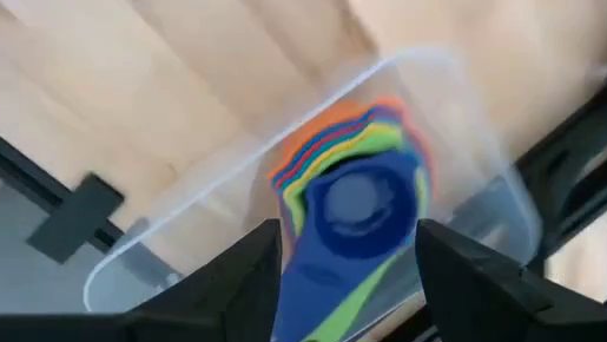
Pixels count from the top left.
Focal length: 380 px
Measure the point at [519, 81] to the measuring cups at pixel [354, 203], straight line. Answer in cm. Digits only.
15.9
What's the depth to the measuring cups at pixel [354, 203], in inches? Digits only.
7.1
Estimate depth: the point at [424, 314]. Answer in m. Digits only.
0.298
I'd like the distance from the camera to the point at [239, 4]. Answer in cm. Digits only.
20.9
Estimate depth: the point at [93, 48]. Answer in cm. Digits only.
20.6
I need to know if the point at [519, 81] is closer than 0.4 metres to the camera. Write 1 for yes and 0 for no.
1
